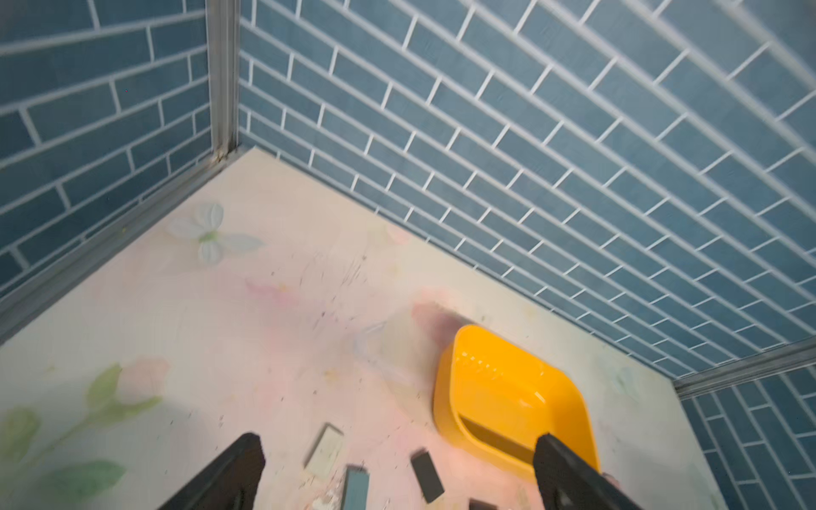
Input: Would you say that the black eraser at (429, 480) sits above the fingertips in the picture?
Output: No.
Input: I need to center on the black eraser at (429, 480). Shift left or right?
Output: Relative to the end effector, the black eraser at (429, 480) falls on the right.
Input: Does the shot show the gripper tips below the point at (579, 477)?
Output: No.
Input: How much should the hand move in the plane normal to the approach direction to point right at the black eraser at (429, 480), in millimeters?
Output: The alignment correction needed for the black eraser at (429, 480) in gripper coordinates is 34 millimeters right and 279 millimeters down.
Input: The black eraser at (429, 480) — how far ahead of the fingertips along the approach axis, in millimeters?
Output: Only counting the approach direction, the black eraser at (429, 480) is forward of the fingertip plane by 135 millimeters.
